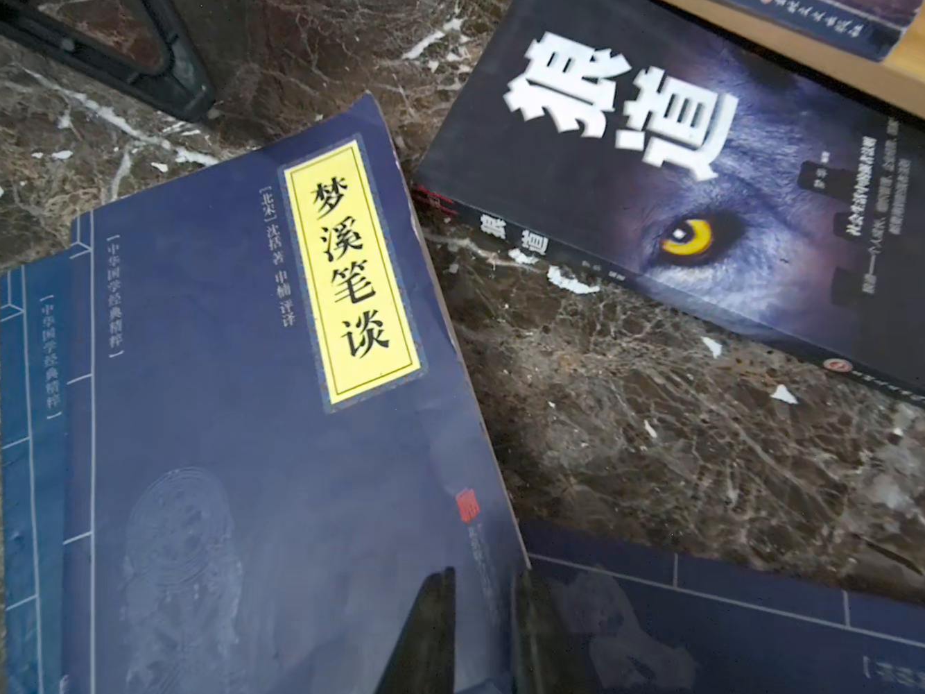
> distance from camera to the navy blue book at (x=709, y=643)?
about 13.5 cm
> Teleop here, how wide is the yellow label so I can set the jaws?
about 3.0 cm
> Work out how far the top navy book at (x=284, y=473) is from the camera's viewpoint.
about 13.9 cm
